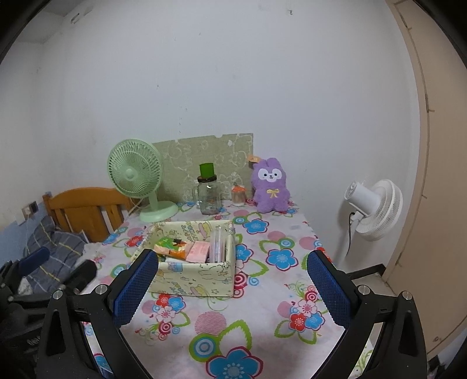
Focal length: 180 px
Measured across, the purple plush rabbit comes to 121 mm.
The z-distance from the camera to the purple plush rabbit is 658 mm.
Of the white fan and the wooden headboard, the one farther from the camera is the wooden headboard.
